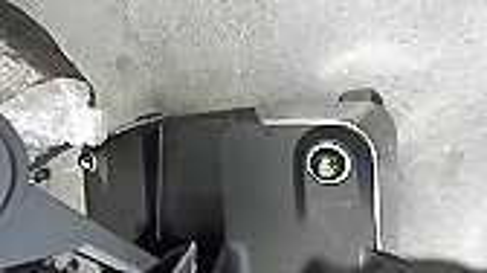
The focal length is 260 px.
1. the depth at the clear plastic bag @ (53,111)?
37.6 cm.
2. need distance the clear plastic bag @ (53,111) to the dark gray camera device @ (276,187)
33.9 cm.
